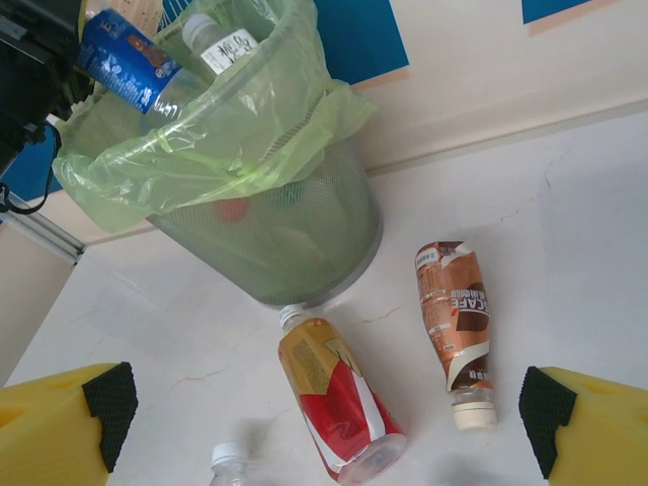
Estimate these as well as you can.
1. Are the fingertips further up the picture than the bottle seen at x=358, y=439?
yes
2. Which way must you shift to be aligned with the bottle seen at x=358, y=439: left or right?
right
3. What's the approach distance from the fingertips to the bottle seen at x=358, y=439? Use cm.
13 cm
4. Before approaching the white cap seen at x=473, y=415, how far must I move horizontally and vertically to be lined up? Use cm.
12 cm right, then 19 cm down
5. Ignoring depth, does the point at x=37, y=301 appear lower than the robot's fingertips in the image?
no
